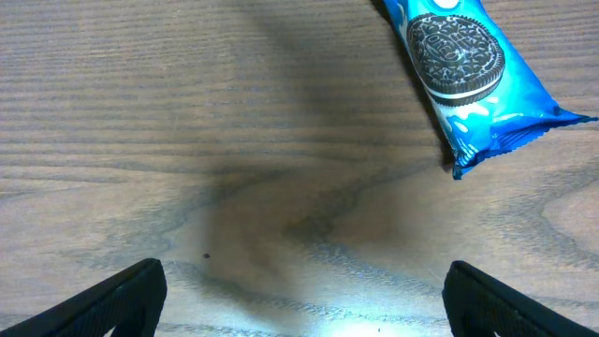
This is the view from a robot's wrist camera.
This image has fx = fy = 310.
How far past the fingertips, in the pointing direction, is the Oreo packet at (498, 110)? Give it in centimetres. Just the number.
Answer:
5.6
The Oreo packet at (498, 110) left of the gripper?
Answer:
no
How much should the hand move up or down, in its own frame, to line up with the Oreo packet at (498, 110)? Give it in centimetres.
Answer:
3.8 up
